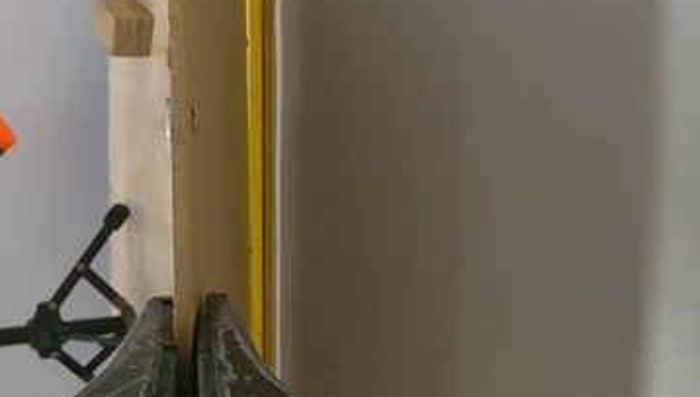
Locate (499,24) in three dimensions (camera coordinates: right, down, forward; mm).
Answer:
(47, -56, 285)

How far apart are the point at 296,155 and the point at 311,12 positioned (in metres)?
0.069

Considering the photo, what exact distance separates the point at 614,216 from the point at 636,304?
25mm

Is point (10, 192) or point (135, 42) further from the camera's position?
point (10, 192)

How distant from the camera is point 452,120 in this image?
12.13 inches

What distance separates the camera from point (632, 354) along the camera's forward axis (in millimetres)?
249

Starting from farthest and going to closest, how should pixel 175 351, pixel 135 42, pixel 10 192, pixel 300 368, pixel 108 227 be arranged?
pixel 10 192, pixel 108 227, pixel 135 42, pixel 300 368, pixel 175 351

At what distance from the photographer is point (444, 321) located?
320mm

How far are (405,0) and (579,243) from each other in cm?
11.9

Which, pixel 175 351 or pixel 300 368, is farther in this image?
pixel 300 368

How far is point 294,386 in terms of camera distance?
1.406 ft

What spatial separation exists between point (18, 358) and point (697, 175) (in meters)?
0.683

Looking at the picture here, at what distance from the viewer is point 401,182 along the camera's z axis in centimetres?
33.7

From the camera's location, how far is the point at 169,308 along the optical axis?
13.1 centimetres

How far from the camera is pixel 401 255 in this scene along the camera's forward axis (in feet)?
1.116

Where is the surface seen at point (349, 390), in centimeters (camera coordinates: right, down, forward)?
(-0.2, 8.6, 38.3)

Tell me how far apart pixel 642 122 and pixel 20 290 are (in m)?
0.649

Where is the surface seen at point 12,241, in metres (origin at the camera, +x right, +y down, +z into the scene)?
(-0.311, 0.040, 0.743)

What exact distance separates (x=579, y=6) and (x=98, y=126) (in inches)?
23.55

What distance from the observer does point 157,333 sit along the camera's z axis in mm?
119

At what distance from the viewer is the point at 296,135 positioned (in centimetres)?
41.2

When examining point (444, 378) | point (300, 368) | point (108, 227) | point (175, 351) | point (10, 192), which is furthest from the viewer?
point (10, 192)
